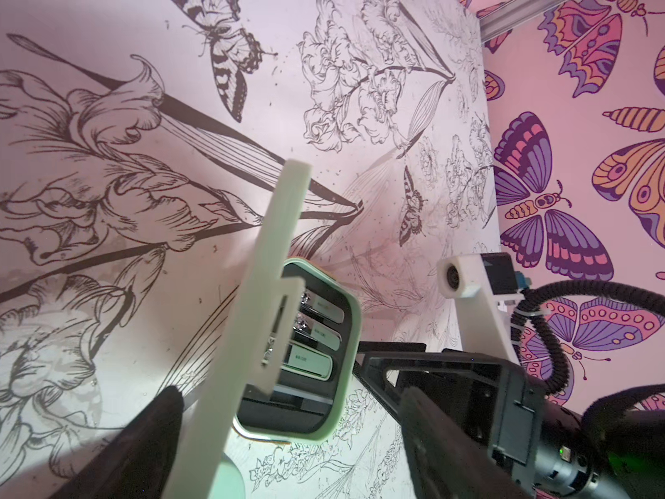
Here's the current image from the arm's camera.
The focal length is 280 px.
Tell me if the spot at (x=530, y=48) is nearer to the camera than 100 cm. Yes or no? yes
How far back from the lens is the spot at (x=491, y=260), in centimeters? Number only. 24
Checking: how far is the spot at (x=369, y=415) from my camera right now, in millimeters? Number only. 283
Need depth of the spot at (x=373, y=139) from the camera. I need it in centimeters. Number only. 30
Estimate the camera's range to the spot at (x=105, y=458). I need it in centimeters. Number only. 6
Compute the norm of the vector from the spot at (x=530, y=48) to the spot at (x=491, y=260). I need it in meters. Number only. 0.54
